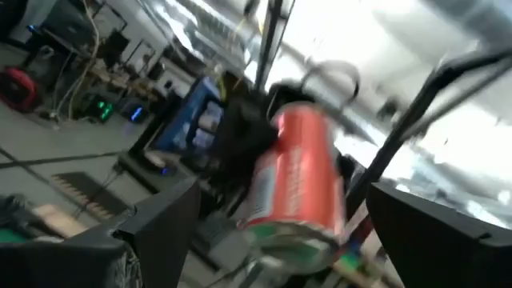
The estimated depth of the can near (299, 202) from the camera is 15.2 cm.
The lateral shift required before the jaws line up with the can near (299, 202) is 1.4 cm right.
Viewed through the wrist-mounted camera, the can near (299, 202) is displaced vertically from the gripper's boresight by 2.8 cm down.
